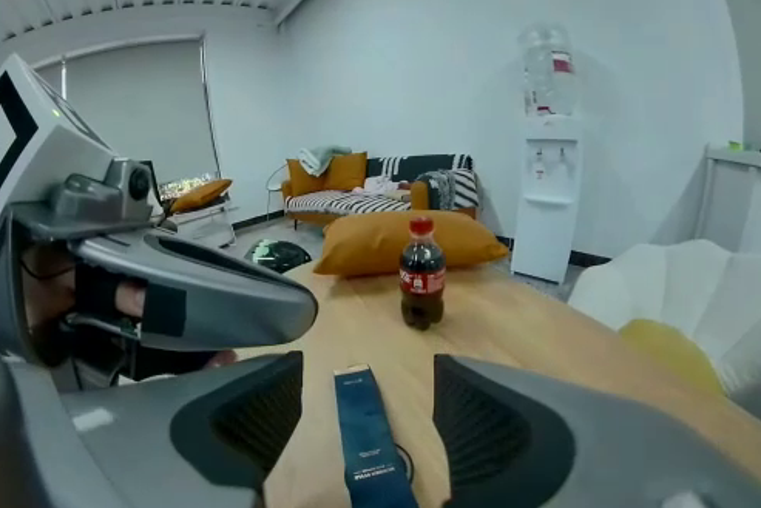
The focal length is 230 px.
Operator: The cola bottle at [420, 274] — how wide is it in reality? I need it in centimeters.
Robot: It's about 5.8 centimeters across.
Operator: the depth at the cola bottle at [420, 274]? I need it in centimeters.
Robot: It's roughly 27.5 centimeters from the lens.
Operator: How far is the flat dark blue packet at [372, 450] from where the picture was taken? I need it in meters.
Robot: About 0.146 meters.
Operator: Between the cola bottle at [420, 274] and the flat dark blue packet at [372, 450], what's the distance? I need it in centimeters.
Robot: approx 18.9 centimeters
